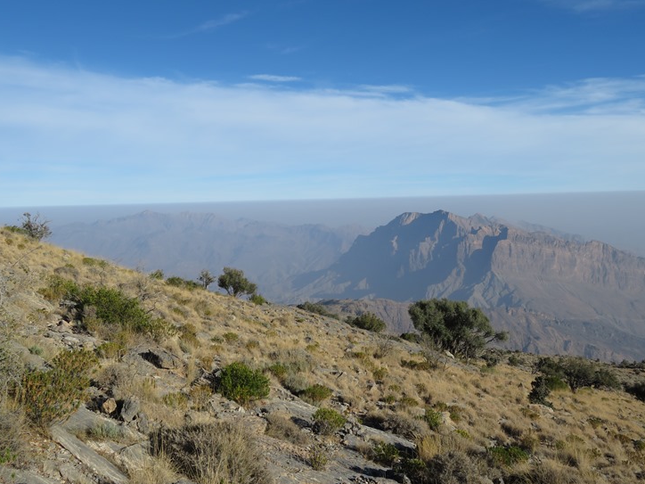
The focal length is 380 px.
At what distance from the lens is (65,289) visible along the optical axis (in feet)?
50.1

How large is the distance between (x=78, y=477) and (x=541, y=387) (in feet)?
75.9

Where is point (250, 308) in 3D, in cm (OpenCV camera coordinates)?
(-547, 513, 2895)

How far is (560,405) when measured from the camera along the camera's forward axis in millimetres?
22284

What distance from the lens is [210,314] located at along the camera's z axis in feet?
71.6

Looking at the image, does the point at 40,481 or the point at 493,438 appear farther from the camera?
the point at 493,438

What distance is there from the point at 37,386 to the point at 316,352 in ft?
48.9

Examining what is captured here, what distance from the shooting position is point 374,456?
9.11m

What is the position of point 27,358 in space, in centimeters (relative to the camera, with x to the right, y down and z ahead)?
(-593, 235, 761)

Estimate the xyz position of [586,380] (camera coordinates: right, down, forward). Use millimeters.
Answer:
(22924, 12032, 32971)

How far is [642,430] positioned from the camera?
20.5 metres

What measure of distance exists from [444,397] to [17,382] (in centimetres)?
1613

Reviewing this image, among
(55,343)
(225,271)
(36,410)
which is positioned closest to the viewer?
(36,410)

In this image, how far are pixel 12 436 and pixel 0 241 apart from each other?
2346 centimetres

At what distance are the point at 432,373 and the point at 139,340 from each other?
627 inches

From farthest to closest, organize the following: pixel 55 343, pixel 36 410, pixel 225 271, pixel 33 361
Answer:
pixel 225 271 → pixel 55 343 → pixel 33 361 → pixel 36 410

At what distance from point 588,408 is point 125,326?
25663 mm

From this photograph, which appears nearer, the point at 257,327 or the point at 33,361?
the point at 33,361

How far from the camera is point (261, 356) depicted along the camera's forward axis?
16.1 metres

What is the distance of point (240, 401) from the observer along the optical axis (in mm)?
9992

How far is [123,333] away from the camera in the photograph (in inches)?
479

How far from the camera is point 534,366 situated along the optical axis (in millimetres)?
41463
